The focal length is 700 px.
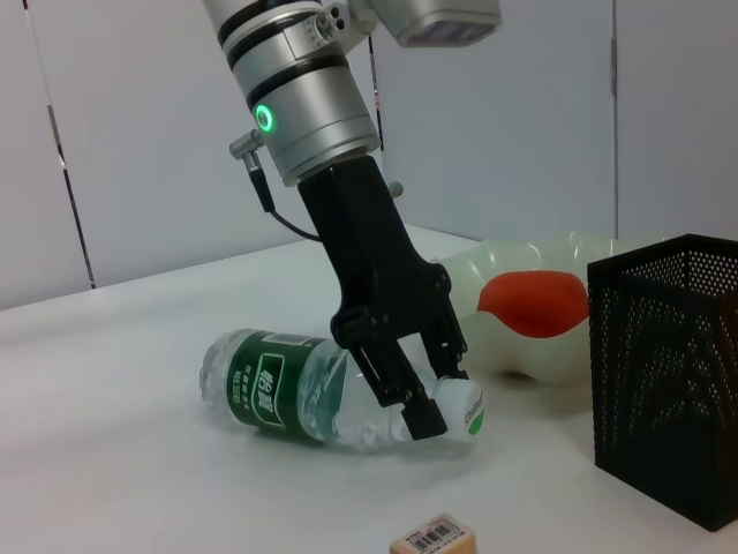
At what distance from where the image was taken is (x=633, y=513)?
1.066 feet

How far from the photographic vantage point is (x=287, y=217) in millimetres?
939

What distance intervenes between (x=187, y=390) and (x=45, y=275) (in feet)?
1.356

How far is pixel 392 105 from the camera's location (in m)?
0.923

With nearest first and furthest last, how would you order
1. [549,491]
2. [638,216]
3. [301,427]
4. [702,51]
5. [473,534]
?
[473,534], [549,491], [301,427], [702,51], [638,216]

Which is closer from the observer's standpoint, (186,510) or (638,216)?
(186,510)

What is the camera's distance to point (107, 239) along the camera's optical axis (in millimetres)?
849

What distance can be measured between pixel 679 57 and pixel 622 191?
124 mm

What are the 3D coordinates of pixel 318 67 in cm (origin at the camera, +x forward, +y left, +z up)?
(32.5, 2.7, 9.8)

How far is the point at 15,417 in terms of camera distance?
504mm

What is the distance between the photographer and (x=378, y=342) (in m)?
0.327

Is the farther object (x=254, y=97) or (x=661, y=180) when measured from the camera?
(x=661, y=180)

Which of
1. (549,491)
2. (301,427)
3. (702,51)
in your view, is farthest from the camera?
(702,51)

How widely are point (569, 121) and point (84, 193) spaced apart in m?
0.551

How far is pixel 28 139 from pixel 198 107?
19.3cm

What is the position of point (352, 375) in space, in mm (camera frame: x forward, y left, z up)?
(394, 14, -55)

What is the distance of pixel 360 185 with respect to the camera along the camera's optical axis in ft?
1.080

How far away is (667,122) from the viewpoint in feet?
1.872

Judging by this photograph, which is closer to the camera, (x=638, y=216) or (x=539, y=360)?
(x=539, y=360)

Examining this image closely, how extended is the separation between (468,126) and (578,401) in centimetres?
44.0

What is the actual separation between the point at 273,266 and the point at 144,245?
171 millimetres

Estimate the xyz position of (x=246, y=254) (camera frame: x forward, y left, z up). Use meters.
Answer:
(0.931, 0.174, 0.033)

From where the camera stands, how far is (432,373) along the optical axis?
416mm
